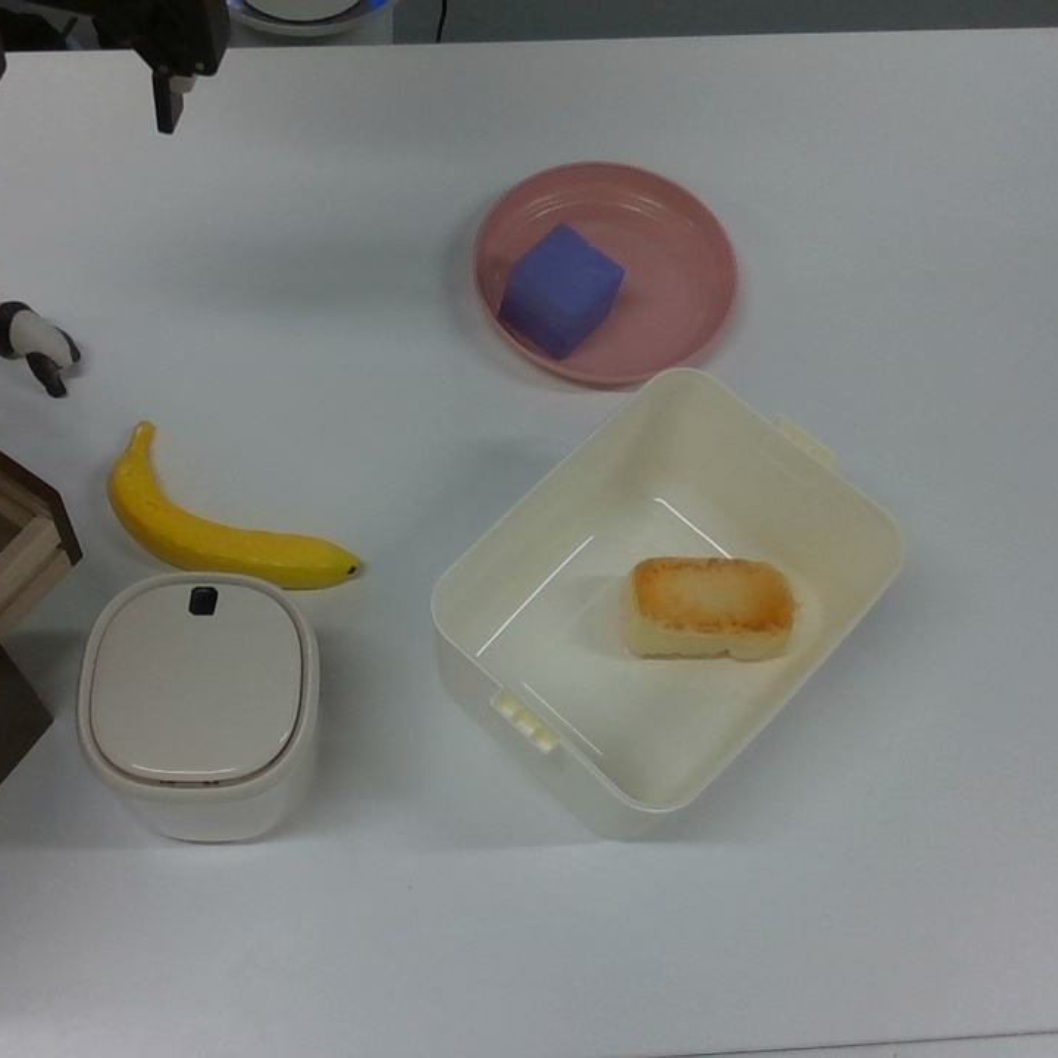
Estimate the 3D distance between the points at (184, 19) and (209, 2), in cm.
1.4
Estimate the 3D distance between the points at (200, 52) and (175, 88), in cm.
3.5
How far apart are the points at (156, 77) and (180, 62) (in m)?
0.015
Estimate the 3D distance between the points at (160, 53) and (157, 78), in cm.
1.7
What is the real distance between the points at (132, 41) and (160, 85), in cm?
2.9
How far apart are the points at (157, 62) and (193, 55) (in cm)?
1.9
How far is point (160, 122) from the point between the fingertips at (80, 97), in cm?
4.8
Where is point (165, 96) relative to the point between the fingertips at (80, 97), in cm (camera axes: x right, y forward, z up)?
4.8, -2.8, -0.9
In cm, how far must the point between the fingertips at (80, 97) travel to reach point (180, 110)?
5.7
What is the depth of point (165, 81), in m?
0.621
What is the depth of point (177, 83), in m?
0.621
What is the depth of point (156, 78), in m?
0.616
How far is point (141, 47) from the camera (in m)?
0.600
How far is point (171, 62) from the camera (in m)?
0.605
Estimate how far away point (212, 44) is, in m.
0.595
